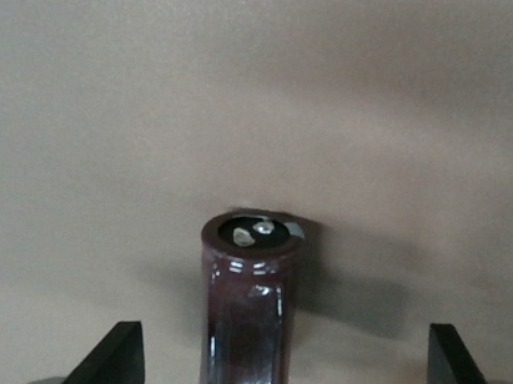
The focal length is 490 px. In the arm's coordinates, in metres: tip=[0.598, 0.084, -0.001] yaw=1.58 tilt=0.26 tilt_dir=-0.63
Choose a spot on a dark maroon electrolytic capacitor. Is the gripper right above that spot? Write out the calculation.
Dark maroon electrolytic capacitor: pixel (247, 326)
Spot straight below the gripper: (285, 350)
Error right in the image ≈ -0.006 m
Error up in the image ≈ 0.023 m
Image right, in the arm's axes = (cos(yaw), sin(yaw)) = (cos(1.58), sin(1.58)) = (-0.009, 1.000)
Image up, in the arm's axes = (-sin(yaw), cos(yaw)) = (-1.000, -0.009)
Move = error right * image right + error up * image up = -0.006 * (-0.009, 1.000) + 0.023 * (-1.000, -0.009) = (-0.023, -0.006) m
Target = tip + move = (0.598, 0.084) + (-0.023, -0.006) = (0.575, 0.078) m
Distance to move = sqrt((-0.023)^2 + (-0.006)^2) = 0.024 m
Lined up (within 0.02 m)? 0.024 >= 0.02, so no
